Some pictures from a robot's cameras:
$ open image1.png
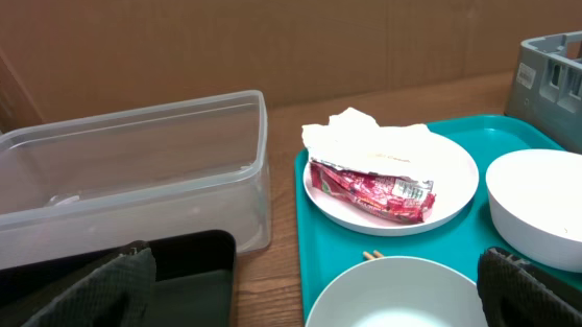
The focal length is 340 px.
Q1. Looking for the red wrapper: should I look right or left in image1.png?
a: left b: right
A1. b

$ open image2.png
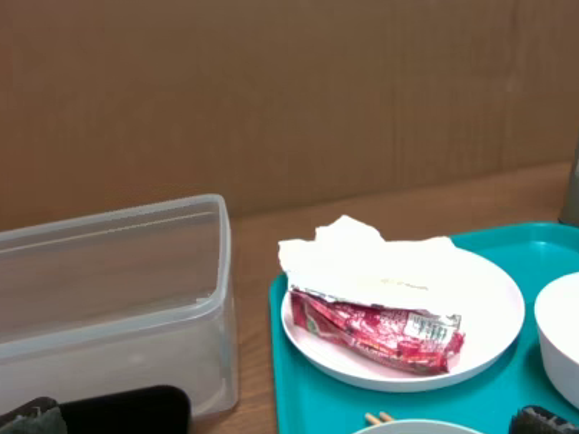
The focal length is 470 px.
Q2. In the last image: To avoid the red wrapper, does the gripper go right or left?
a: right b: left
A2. b

